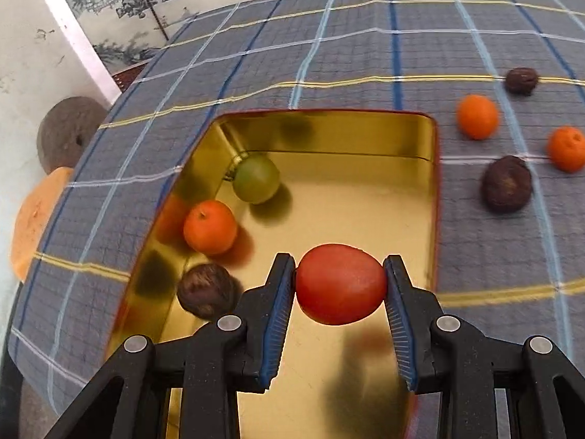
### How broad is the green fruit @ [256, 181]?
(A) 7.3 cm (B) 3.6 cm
(B) 3.6 cm

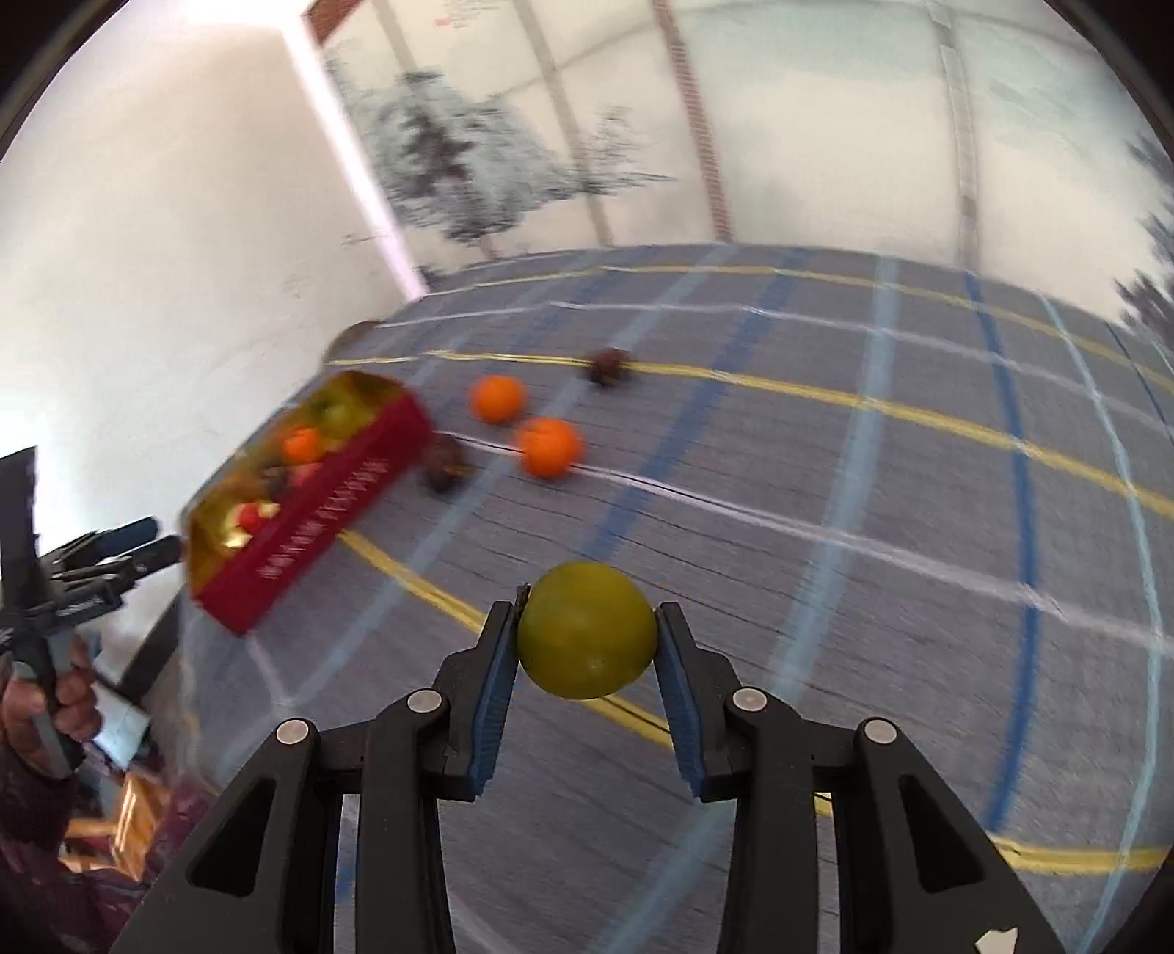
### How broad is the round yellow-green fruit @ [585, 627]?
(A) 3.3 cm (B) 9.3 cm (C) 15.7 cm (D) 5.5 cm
(A) 3.3 cm

